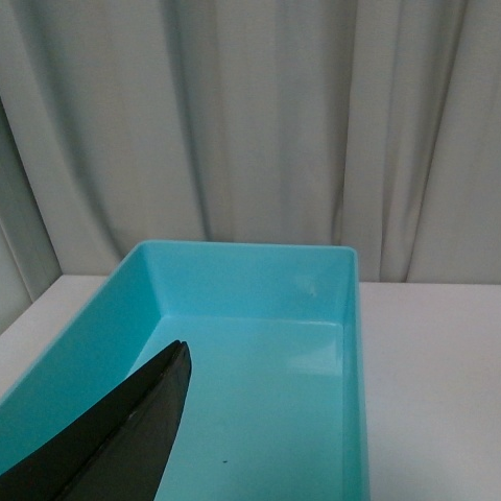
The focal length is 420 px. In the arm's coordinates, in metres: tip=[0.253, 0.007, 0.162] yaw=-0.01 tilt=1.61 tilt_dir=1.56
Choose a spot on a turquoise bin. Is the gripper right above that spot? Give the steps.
Turquoise bin: at (266, 318)
Spot straight below the gripper: below the picture
Error right in the picture ≈ -0.059 m
Error up in the picture ≈ 0.321 m
Picture right, in the arm's axes = (cos(yaw), sin(yaw)) = (cos(-0.01), sin(-0.01)) = (1.000, -0.010)
Picture up, in the arm's axes = (-sin(yaw), cos(yaw)) = (0.010, 1.000)
Move = error right × picture right + error up × picture up = -0.059 × (1.000, -0.010) + 0.321 × (0.010, 1.000) = (-0.056, 0.322) m
Target = tip + move = (0.253, 0.007) + (-0.056, 0.322) = (0.197, 0.329) m
Length of the move = √((-0.056)² + 0.322²) = 0.327 m
Lined up (within 0.02 m)? 0.327 ≥ 0.02, so no
